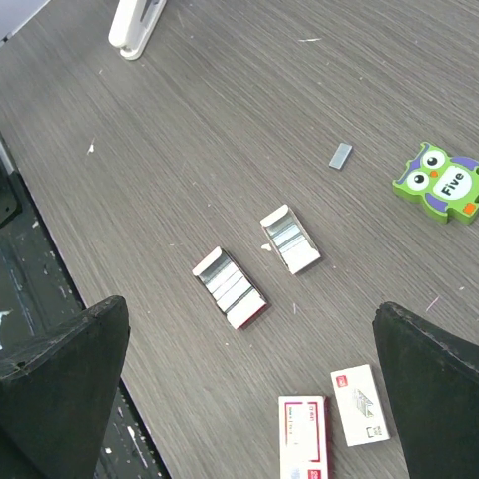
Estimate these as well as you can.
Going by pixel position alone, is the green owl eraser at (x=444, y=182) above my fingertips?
Yes.
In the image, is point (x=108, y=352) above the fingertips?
No.
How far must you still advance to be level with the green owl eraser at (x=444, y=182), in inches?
7.3 in forward.
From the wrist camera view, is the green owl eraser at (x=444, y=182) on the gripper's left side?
No.
